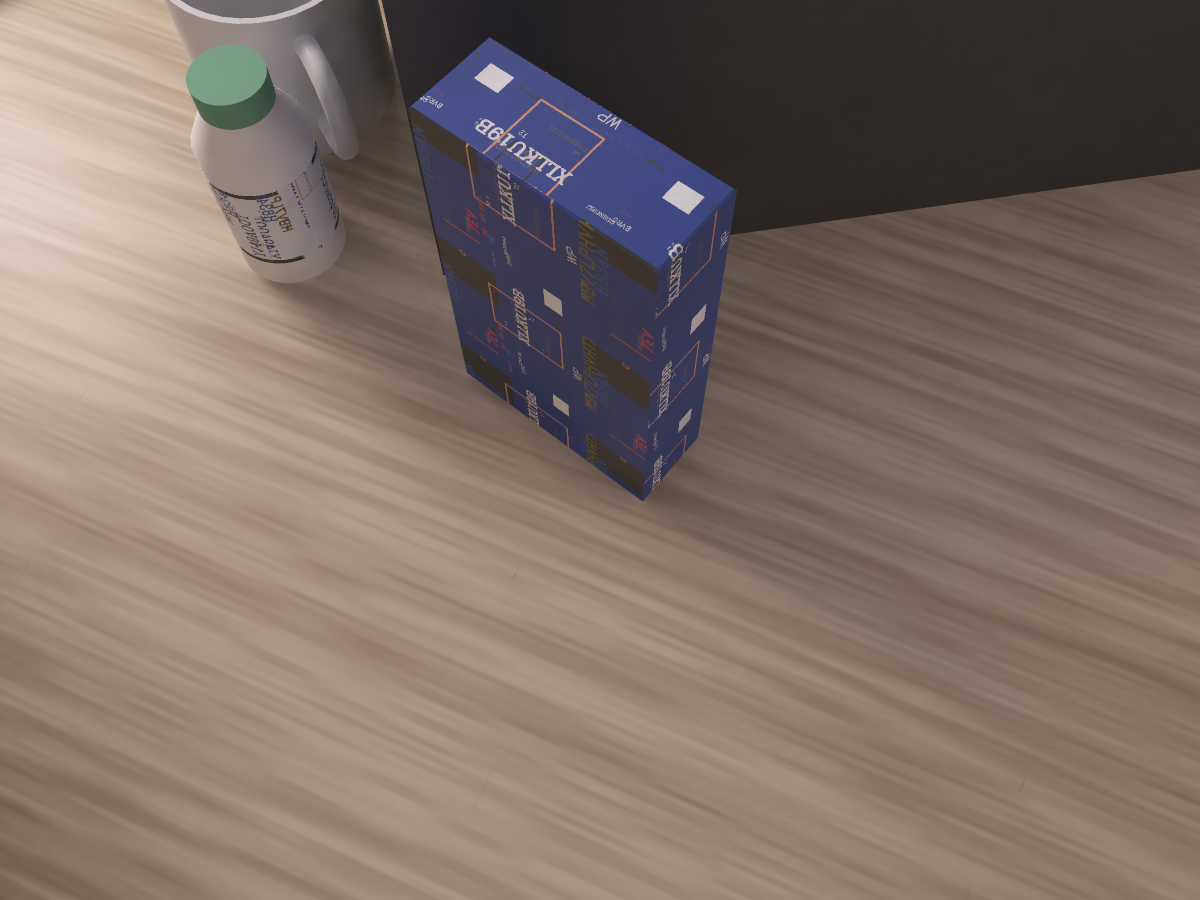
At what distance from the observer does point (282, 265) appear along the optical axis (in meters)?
0.500

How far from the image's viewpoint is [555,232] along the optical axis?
0.342m

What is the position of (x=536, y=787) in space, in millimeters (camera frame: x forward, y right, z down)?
(416, -23, 122)

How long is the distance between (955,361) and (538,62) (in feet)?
0.712

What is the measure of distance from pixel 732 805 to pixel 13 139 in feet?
1.469

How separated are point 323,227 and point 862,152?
23.1 cm

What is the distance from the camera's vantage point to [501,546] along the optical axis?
45.7 cm

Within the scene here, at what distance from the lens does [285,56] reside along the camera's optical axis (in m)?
0.486

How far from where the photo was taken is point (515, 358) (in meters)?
0.440

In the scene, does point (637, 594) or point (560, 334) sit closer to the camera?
point (560, 334)

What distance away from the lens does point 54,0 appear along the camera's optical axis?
0.588 meters

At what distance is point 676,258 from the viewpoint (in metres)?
0.324

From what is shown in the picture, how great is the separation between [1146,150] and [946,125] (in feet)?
0.356

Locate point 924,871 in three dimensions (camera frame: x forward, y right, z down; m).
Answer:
(0.403, 0.113, 0.147)

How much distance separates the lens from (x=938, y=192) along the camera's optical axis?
1.701 ft

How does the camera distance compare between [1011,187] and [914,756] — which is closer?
[914,756]

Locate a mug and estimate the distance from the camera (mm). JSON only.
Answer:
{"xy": [304, 52], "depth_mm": 474}

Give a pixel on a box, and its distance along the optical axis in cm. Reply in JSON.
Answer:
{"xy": [575, 261], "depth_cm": 34.7}

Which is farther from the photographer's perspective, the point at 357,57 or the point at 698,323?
the point at 357,57
